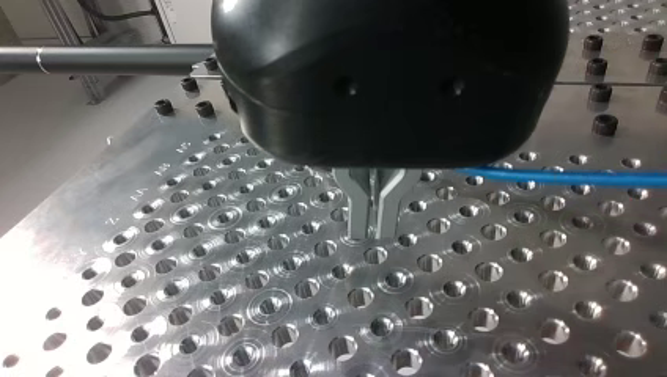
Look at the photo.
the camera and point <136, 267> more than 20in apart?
No
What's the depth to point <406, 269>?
0.171m
